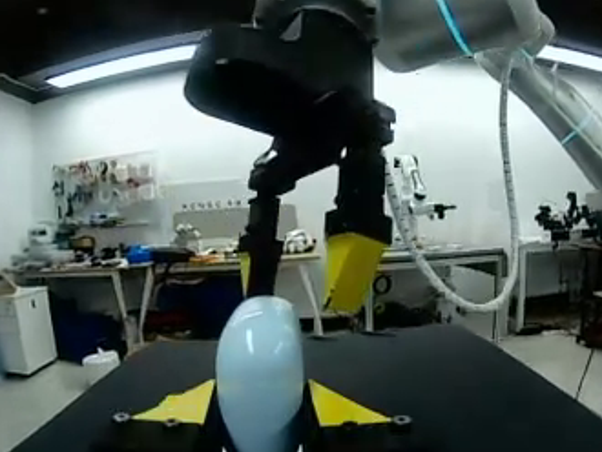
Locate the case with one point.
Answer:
[259, 380]

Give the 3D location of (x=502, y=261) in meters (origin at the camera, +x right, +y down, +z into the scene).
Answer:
(1.373, 0.227, 2.355)

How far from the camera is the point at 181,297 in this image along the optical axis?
2.85 meters

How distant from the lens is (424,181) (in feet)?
10.34

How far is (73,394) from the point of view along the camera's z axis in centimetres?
193.8

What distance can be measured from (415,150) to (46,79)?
3.32 metres

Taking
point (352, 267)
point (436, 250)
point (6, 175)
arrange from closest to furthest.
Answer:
1. point (352, 267)
2. point (436, 250)
3. point (6, 175)

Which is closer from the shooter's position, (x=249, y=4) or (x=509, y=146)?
(x=249, y=4)

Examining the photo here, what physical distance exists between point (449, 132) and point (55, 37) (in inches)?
148.54

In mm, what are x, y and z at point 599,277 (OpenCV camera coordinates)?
(2864, 453, 2838)

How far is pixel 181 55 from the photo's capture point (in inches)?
112.09

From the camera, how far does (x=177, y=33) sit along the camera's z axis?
9.408 feet

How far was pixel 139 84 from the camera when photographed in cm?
328.9

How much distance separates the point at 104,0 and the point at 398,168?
306.1 cm

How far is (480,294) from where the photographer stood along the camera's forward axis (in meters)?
2.72

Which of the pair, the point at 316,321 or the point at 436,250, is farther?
the point at 316,321

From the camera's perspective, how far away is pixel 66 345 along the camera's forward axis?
98.46 inches

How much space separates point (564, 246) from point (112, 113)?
13.577 ft
